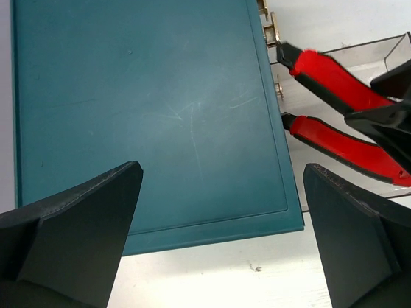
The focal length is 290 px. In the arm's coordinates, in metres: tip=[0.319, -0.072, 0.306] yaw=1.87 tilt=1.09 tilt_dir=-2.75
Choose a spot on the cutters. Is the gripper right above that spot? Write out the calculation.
Cutters: at (339, 94)
Going straight down, the gripper lands at: (240, 176)
Gap right in the picture ≈ 0.079 m
Gap up in the picture ≈ 0.069 m
Picture right, in the arm's axes = (cos(yaw), sin(yaw)) = (cos(1.87), sin(1.87)) = (-0.295, 0.956)
Picture up, in the arm's axes = (-sin(yaw), cos(yaw)) = (-0.956, -0.295)
Move = gap right × picture right + gap up × picture up = 0.079 × (-0.295, 0.956) + 0.069 × (-0.956, -0.295) = (-0.089, 0.055) m
New position = tip + move = (0.319, -0.072) + (-0.089, 0.055) = (0.230, -0.017) m
Length of the move = √((-0.089)² + 0.055²) = 0.105 m
Lined up (within 0.02 m)? 0.105 ≥ 0.02, so no
